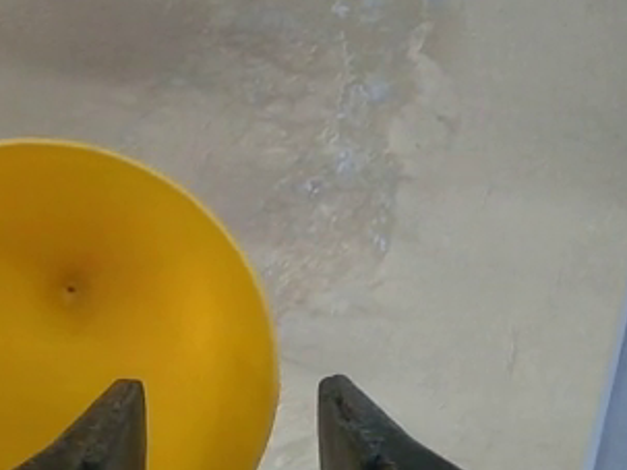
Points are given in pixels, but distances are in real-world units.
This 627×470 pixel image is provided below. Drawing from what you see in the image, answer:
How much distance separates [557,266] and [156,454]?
219mm

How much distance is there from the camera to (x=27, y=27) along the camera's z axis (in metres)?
0.281

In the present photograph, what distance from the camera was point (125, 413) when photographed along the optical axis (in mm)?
116

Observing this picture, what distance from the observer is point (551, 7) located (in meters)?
0.328

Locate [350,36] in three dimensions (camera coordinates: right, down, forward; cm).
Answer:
(1.3, -7.3, 31.0)

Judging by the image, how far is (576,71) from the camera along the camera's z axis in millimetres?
333

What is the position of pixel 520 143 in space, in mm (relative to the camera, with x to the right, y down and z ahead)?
(80, -35, 331)

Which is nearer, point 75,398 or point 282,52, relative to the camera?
point 75,398

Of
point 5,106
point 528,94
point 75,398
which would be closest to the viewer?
point 75,398

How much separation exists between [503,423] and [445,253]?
0.254ft

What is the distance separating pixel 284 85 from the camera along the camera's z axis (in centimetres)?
30.5

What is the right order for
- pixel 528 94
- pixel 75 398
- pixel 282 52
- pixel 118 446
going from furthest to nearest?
1. pixel 528 94
2. pixel 282 52
3. pixel 75 398
4. pixel 118 446

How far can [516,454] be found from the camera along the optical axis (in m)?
0.346

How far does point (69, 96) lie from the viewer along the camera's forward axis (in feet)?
0.941

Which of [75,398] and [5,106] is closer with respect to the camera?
[75,398]

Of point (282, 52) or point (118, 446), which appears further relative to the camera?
point (282, 52)

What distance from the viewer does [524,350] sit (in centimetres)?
34.1

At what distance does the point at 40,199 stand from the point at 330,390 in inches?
2.95

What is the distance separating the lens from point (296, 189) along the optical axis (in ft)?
1.019

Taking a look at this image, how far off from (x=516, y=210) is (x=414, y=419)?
93 mm

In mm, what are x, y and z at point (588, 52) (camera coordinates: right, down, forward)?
(106, -70, 333)

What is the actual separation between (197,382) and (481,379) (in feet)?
0.621

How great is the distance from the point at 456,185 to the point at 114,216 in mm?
184
